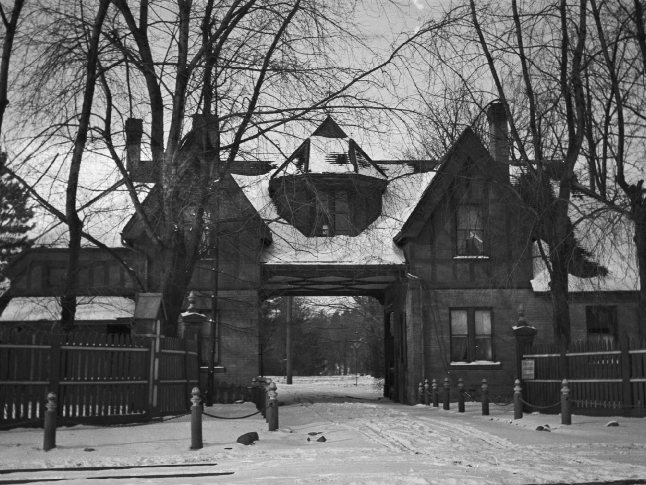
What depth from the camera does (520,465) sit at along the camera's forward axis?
34.8 ft

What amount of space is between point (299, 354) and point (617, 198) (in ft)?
158

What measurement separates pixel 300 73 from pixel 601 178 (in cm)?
874

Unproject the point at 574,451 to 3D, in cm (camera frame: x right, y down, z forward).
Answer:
(382, 318, 1223)

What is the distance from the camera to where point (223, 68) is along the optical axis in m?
16.0

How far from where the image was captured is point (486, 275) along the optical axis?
28.2 m

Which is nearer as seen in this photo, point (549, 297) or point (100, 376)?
point (100, 376)

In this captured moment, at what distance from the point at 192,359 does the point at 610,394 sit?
31.6ft

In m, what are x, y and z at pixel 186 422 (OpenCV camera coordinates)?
(-2.76, 3.65, 16.34)

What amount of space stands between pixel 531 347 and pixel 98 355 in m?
11.8

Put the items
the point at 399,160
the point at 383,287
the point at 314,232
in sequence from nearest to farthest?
1. the point at 314,232
2. the point at 399,160
3. the point at 383,287

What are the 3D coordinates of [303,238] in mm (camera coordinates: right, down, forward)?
(-717, -137, 28941)

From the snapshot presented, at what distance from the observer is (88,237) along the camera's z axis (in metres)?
17.5

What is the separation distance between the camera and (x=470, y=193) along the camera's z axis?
92.4 ft

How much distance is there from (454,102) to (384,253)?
967 centimetres

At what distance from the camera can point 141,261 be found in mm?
27323

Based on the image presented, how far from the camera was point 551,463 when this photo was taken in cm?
1080

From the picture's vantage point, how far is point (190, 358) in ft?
62.3

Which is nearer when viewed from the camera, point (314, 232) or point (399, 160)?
point (314, 232)

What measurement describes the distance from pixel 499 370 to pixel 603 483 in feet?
63.0

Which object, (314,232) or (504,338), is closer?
(314,232)

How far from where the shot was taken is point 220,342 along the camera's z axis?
2839 centimetres

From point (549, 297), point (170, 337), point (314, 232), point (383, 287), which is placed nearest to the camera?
point (314, 232)
